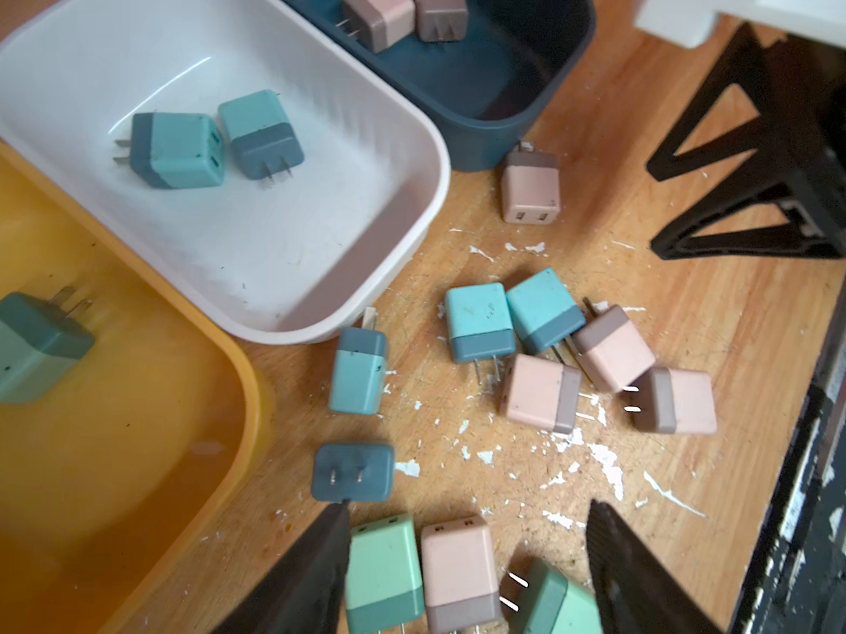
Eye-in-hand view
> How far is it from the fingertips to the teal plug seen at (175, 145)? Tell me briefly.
Looks like 28.4 cm.
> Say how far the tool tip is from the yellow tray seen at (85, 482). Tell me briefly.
Looks like 25.0 cm.
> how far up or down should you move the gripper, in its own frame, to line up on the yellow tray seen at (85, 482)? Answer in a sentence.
Move 8.8 cm down.
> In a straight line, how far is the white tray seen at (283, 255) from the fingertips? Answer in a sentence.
That's about 22.4 cm.
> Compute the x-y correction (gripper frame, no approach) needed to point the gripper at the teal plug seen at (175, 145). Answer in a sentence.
It's 19.0 cm left and 7.3 cm up.
